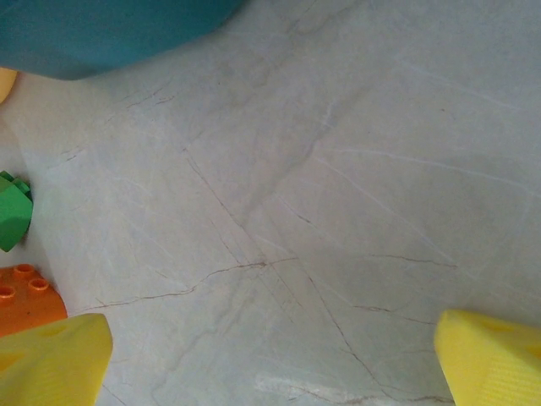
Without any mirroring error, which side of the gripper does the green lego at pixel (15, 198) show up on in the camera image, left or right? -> left
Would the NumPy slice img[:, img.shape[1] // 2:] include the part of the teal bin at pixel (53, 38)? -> no
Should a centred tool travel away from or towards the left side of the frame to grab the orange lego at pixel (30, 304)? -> towards
